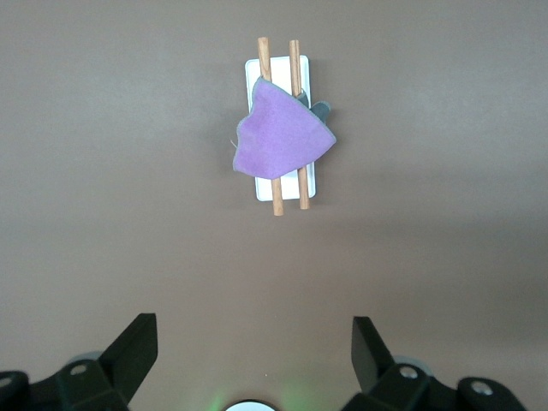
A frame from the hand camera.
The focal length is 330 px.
What's the depth to the rack @ (289, 190)?
A: 0.336 m
B: 0.590 m
B
How far is the towel @ (279, 136) from where the picture was taken?
A: 0.914 m
B: 0.454 m
B
What's the depth of the surface at (530, 221) in this frame?
A: 0.958 m
B: 0.400 m
C: 1.483 m
D: 0.619 m
D
